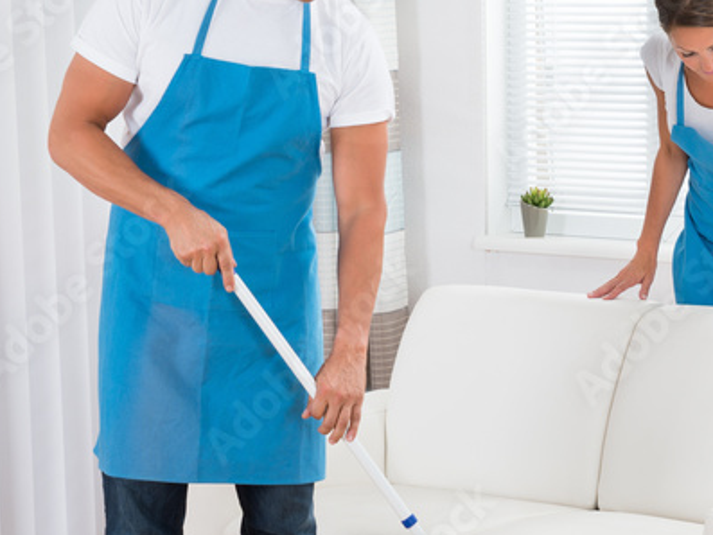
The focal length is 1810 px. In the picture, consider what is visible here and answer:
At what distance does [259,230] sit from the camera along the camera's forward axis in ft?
8.84

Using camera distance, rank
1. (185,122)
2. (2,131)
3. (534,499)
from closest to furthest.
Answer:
(185,122) → (534,499) → (2,131)

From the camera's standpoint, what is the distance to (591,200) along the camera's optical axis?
462cm

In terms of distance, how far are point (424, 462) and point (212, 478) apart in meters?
0.88

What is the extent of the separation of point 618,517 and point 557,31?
1.81 meters

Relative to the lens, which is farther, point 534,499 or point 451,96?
point 451,96

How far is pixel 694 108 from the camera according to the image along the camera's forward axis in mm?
3320

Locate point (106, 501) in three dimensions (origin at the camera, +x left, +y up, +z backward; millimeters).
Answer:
(379, -357, -2777)

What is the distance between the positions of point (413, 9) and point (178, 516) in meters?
2.27

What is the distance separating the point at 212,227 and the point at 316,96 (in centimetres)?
28

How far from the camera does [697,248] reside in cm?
353

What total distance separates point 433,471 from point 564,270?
1.18 meters

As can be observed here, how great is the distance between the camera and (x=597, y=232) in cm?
462

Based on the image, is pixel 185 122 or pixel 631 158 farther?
pixel 631 158

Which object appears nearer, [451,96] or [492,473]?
[492,473]

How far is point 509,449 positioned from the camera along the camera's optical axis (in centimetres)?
341

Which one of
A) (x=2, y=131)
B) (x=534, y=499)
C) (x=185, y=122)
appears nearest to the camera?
(x=185, y=122)

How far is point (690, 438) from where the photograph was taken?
321 cm

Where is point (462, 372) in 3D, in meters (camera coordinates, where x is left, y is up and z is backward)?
(-0.21, -0.21, -3.53)

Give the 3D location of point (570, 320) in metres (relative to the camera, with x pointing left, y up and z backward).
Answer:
(-0.41, -0.10, -3.45)

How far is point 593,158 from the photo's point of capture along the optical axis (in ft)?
15.1

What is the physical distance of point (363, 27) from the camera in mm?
2774

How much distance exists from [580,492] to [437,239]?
1568 millimetres
